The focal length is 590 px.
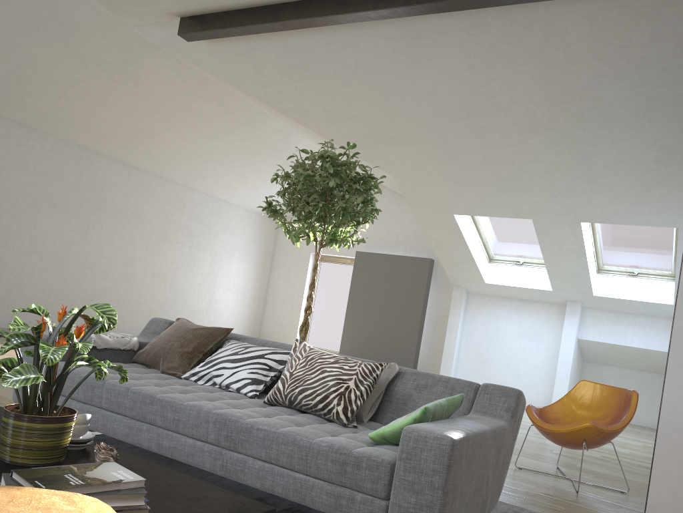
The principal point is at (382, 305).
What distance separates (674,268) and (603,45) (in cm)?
409

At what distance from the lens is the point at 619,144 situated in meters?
5.74

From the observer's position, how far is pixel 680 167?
5752mm

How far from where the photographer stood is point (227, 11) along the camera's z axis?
5779mm

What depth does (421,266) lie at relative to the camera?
35.8ft

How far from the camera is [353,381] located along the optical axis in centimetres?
275

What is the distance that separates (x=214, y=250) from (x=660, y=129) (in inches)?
328

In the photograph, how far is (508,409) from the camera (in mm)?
2730

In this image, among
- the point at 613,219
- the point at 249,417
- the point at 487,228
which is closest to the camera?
the point at 249,417

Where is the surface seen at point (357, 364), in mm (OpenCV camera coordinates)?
(-117, 279, 2816)

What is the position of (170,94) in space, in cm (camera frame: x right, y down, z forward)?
(-283, -282, 791)

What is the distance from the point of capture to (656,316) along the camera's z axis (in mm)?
8513

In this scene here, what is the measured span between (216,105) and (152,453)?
641cm

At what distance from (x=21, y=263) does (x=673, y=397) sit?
27.3ft

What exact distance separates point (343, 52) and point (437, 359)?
6309 mm

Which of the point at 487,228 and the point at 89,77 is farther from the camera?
the point at 487,228

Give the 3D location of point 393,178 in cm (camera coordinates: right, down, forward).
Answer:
(14, -169, 791)

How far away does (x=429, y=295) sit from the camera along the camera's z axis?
11119 millimetres

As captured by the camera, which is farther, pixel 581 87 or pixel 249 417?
pixel 581 87

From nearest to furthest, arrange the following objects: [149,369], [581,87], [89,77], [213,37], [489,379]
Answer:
[149,369], [581,87], [213,37], [89,77], [489,379]

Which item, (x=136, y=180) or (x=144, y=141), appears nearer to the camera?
(x=144, y=141)

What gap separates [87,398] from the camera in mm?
2918

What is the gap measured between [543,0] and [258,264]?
358 inches
